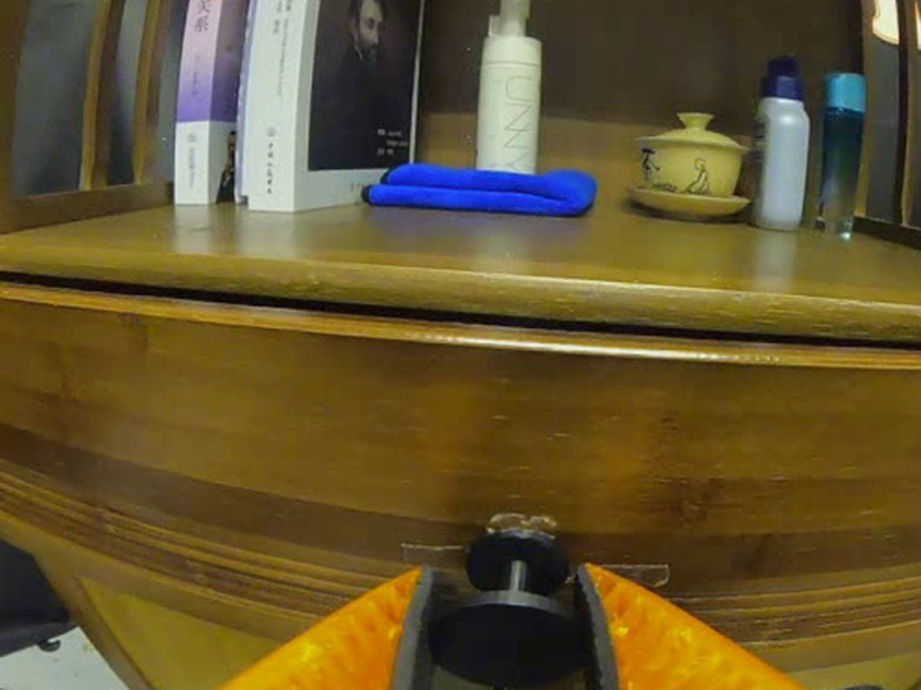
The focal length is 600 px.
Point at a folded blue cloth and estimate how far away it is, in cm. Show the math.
Pixel: (484, 189)
Opposite edges: (374, 185), (595, 195)
Size in pixels = √((595 − 374)² + (195 − 185)²) = 221 px
True size ≈ 14.0 cm
Distance = focal length × true size / size in pixels = 600 × 14.0 / 221 = 38.0 cm
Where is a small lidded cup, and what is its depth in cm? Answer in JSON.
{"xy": [689, 163], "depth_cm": 37.3}
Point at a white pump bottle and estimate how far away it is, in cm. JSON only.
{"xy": [510, 82], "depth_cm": 38.6}
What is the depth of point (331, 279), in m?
0.172
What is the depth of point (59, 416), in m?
0.161
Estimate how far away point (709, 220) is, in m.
0.389
